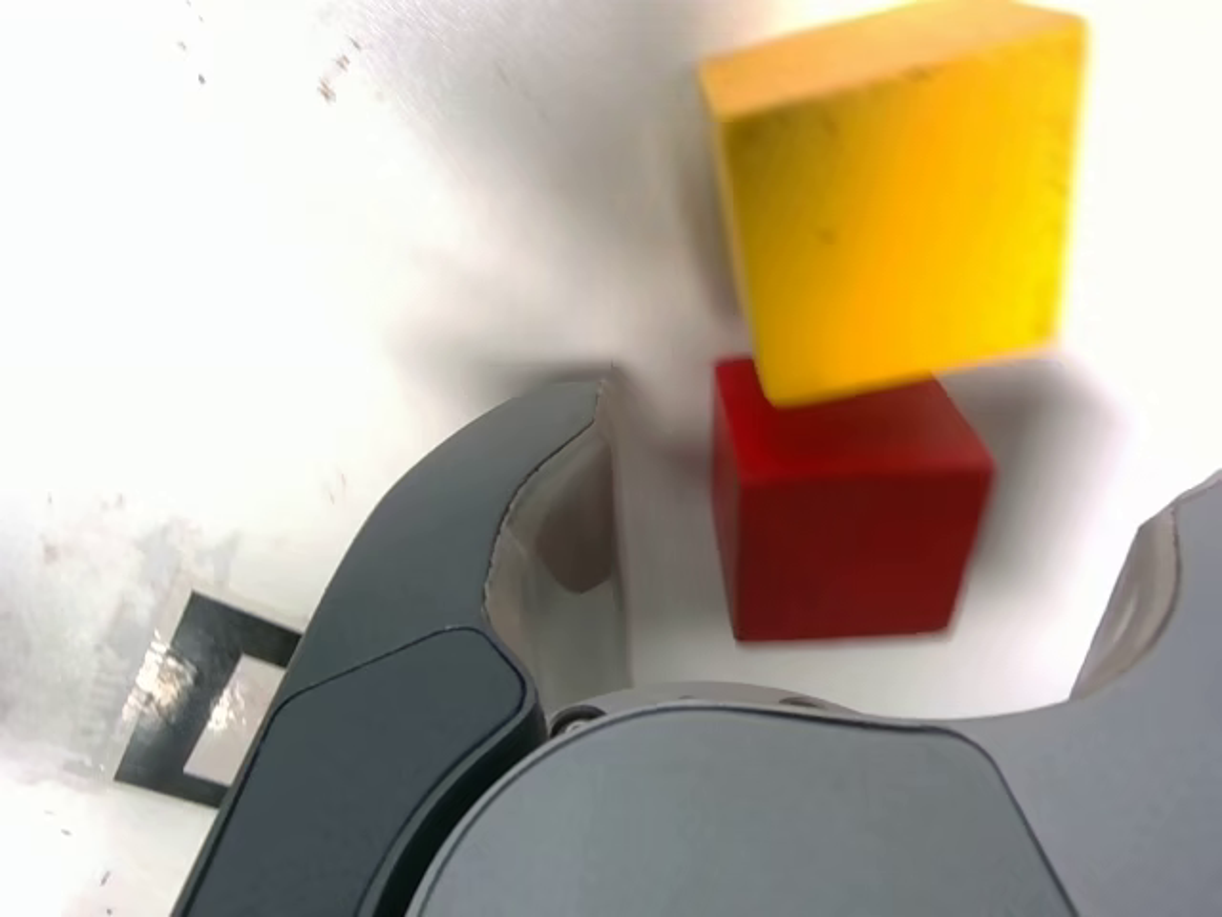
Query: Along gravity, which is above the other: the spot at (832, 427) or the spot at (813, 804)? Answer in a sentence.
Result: It's the spot at (813, 804).
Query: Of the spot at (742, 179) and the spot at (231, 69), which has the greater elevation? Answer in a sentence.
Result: The spot at (742, 179) is higher.
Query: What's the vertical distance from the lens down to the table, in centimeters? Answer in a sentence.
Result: The camera is at 13.1 cm.
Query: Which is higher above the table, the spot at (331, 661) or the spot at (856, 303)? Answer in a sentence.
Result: It's the spot at (331, 661).
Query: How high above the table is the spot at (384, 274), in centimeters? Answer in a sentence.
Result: It's 0.0 cm up.
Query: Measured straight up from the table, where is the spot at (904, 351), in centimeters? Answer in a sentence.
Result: It's 4.1 cm up.
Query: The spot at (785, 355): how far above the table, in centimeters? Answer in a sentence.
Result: Its height is 4.0 cm.
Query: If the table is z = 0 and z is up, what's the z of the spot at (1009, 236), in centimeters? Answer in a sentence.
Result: Its height is 4.1 cm.
